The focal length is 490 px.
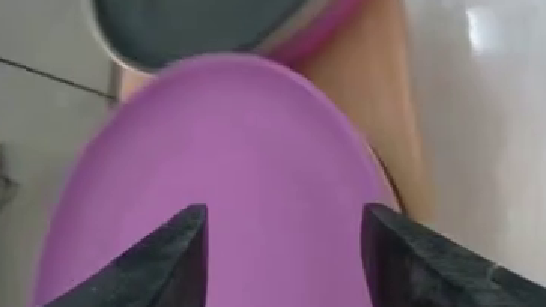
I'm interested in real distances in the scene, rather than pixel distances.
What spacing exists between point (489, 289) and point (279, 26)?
0.161 meters

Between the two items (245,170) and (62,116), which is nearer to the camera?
(245,170)

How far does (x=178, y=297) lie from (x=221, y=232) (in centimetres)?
13.2

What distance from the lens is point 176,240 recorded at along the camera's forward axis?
0.276 ft

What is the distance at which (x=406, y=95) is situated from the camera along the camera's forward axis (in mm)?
216

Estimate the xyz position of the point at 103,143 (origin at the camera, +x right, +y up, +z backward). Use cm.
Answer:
(-8.5, 0.5, -23.8)

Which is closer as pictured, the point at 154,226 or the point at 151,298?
the point at 151,298

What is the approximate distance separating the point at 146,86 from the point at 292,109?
3.09 inches

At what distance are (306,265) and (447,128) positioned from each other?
219 mm

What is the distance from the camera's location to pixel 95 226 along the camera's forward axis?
0.241 metres

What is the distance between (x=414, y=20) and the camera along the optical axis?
1.275 ft

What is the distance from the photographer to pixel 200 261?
0.090 m

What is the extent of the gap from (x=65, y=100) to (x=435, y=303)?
2135 mm

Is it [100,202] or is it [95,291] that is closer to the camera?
[95,291]

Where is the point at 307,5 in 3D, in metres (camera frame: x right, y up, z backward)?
(0.014, 0.063, -0.206)

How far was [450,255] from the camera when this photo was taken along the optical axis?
0.260 ft

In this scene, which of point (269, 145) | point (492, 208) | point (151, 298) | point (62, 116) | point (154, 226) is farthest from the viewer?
point (62, 116)

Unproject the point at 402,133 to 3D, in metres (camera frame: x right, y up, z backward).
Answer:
(0.055, 0.009, -0.213)

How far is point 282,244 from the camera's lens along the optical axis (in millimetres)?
188

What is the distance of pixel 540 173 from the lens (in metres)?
0.320

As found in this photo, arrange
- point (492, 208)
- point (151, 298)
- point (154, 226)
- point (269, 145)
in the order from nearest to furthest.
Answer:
point (151, 298) < point (269, 145) < point (154, 226) < point (492, 208)

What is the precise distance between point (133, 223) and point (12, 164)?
2.168m

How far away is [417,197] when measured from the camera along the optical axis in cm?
20.5
